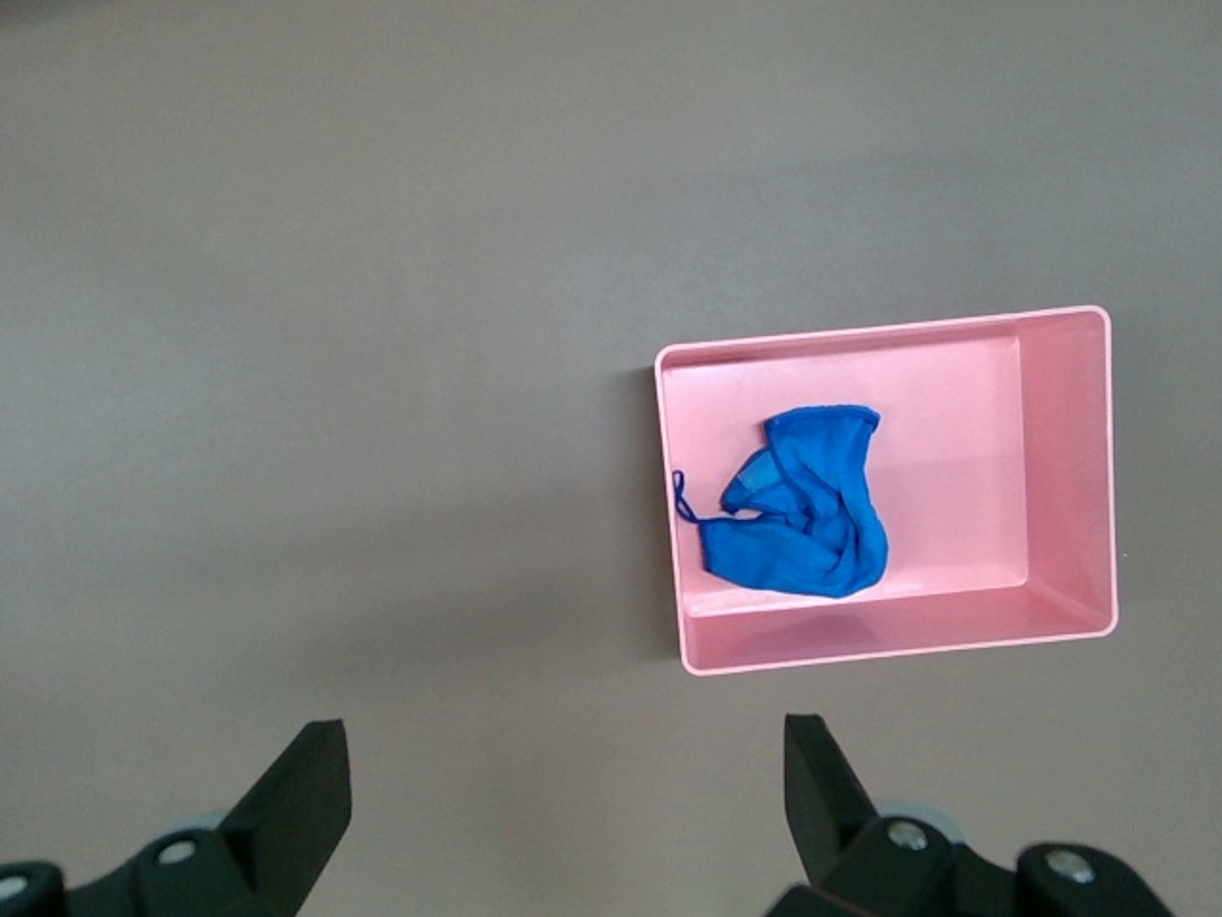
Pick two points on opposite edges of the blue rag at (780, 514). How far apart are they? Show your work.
Physical size ≈ 14.5 cm
Endpoints: (773, 417), (786, 591)
Apparent size = √((786 − 773)² + (591 − 417)²) = 174 px
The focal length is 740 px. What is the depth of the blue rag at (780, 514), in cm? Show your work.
Depth = focal length × physical size ÷ apparent size = 740 × 14.5 ÷ 174 = 61.7 cm
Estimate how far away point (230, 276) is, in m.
0.614
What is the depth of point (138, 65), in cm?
59.6
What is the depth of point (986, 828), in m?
0.662
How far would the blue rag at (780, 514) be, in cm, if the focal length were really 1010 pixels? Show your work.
Depth = focal length × physical size ÷ apparent size = 1010 × 14.5 ÷ 174 = 84.2 cm
